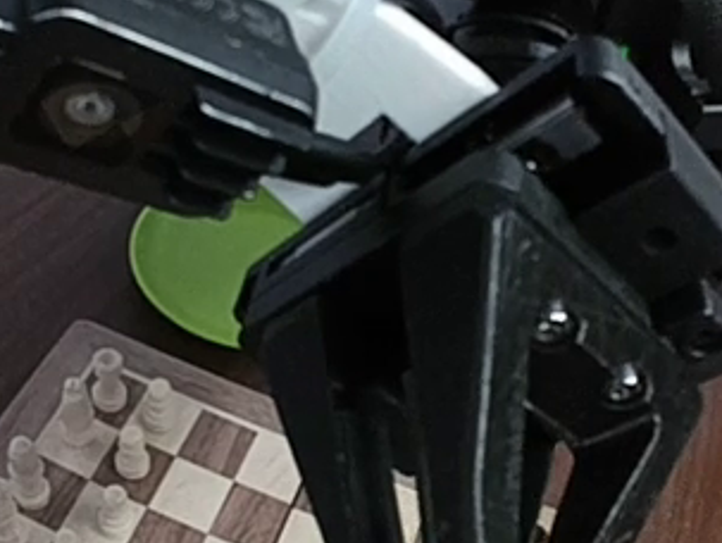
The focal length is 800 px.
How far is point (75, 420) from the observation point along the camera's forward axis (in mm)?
350

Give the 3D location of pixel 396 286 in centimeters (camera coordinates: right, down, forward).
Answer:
(0.6, 0.3, 14.1)

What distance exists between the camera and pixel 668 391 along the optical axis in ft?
0.450

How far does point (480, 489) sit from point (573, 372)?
32 millimetres

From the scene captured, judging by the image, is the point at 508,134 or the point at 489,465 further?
the point at 508,134

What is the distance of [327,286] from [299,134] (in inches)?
1.44

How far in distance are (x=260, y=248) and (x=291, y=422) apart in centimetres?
36.9

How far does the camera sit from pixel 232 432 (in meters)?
0.380

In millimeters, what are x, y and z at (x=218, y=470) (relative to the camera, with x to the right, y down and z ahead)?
(-67, 93, 364)

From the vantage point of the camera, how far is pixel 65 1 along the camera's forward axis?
93 millimetres

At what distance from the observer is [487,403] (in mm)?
110

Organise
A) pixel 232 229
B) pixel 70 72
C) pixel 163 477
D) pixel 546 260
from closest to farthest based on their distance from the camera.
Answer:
pixel 70 72
pixel 546 260
pixel 163 477
pixel 232 229

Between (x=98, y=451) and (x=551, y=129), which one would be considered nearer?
(x=551, y=129)

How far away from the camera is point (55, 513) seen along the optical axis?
12.95 inches

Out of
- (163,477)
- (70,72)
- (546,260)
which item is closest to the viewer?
(70,72)

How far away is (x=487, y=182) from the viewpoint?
0.124 metres

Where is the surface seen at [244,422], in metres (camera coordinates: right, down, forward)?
(-0.057, 0.074, 0.386)

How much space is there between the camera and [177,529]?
33.7 cm

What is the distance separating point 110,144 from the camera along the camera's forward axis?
115mm

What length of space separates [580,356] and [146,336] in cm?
35.2

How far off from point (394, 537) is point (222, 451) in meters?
0.258

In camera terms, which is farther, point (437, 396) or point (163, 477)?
point (163, 477)

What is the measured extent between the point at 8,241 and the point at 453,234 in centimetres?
41.4
